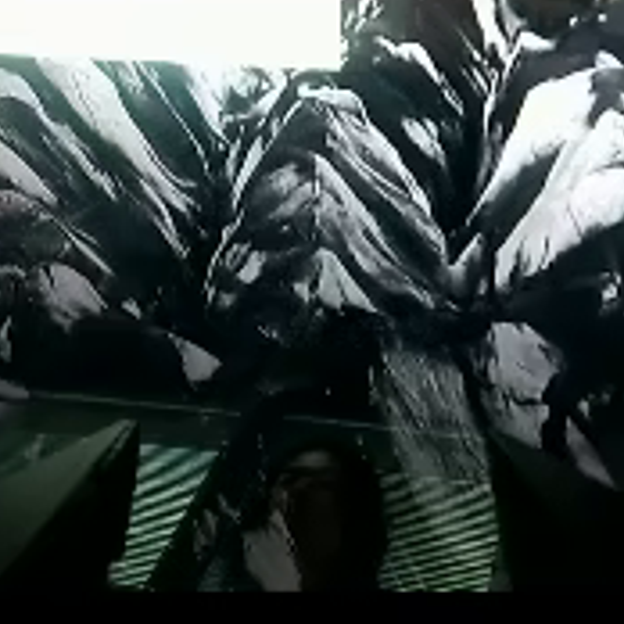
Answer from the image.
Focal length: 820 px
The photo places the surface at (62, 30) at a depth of 11.3 in.
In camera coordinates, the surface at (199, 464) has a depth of 14.8 in.
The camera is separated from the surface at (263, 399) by 13.7 in.
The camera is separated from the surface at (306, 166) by 11.4 in.
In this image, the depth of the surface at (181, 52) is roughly 11.0 in.
